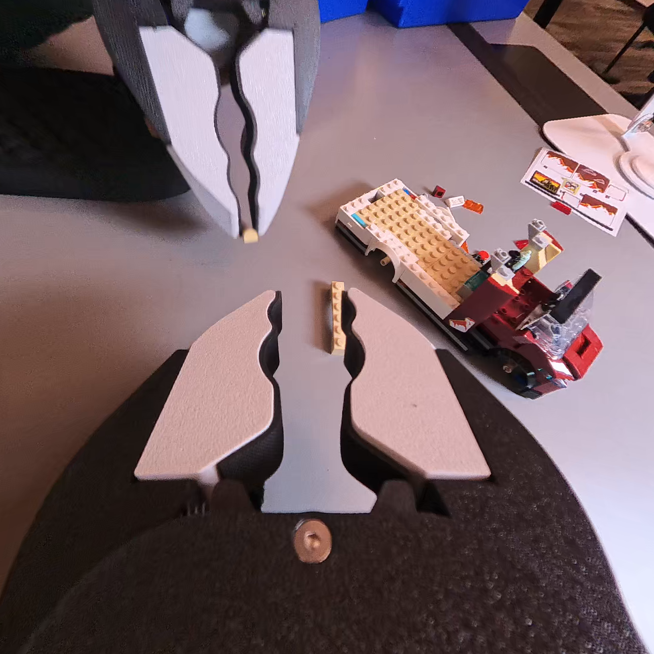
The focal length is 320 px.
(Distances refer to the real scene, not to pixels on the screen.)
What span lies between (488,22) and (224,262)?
0.617 meters

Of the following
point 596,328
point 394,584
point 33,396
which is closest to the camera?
point 394,584

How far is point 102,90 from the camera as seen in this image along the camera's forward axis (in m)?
0.236

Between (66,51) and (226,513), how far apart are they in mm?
427

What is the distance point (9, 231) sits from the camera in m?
0.192

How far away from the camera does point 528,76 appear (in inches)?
17.22

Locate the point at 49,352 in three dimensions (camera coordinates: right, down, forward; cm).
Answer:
(-14.9, 1.4, 16.7)

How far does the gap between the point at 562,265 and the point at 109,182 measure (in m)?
0.352

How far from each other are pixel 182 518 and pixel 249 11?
0.600 ft

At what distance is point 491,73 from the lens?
0.421m

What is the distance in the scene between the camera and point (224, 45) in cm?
15.1

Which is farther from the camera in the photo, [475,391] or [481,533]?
[475,391]

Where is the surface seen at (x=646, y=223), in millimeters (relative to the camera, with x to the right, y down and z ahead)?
(306, -101, 322)

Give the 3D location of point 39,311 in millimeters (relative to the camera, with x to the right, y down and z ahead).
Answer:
(-163, -9, 175)

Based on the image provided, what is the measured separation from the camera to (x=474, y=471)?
6.6cm

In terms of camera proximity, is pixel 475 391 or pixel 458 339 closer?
pixel 475 391

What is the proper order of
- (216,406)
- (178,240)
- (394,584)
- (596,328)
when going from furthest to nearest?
1. (596,328)
2. (178,240)
3. (216,406)
4. (394,584)

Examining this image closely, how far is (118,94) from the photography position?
0.238 metres

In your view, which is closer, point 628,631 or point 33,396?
point 628,631

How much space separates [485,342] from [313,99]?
28.9 cm

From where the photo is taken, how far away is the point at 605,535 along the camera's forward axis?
0.185 meters

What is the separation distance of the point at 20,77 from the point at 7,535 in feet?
1.006

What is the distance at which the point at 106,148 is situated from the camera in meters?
0.212
